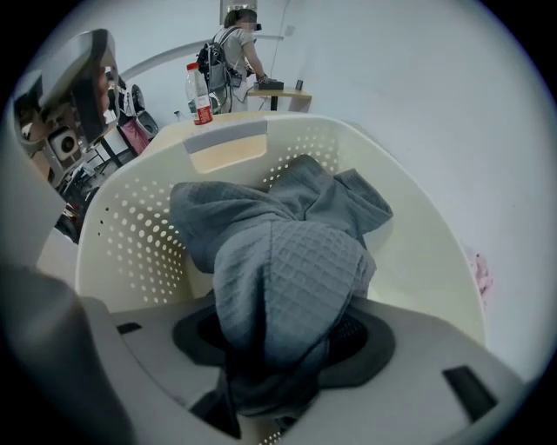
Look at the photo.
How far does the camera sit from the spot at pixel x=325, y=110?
~928 millimeters
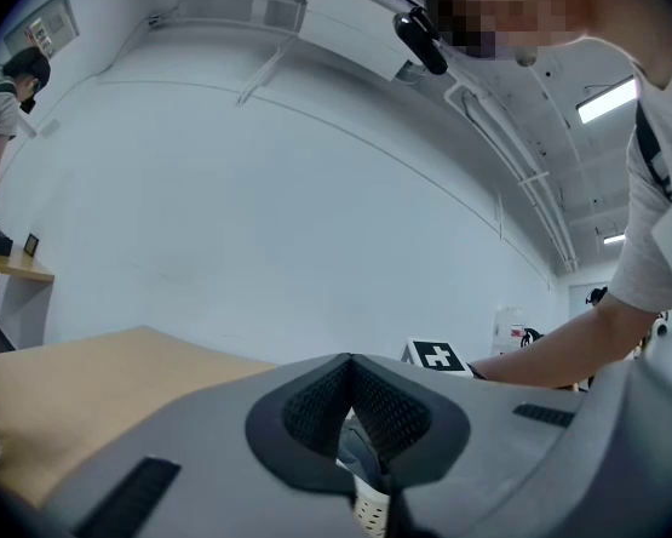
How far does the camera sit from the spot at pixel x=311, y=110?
~1017 millimeters
